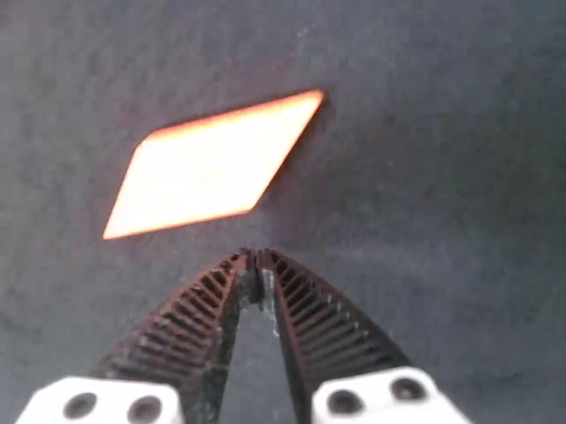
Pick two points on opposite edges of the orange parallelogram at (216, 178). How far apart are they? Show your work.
Real span ≈ 3.1 cm
Edges: (201, 119), (226, 216)
Apparent span = √((226 − 201)² + (216 − 119)²) = 100 px
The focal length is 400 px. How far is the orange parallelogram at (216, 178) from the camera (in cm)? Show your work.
Depth = focal length × real span ÷ apparent span = 400 × 3.1 ÷ 100 = 12.4 cm
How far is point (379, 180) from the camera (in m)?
0.112
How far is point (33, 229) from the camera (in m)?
0.133
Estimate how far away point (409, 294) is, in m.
0.132
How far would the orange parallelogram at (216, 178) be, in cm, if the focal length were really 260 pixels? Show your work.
Depth = focal length × real span ÷ apparent span = 260 × 3.1 ÷ 100 = 8.1 cm
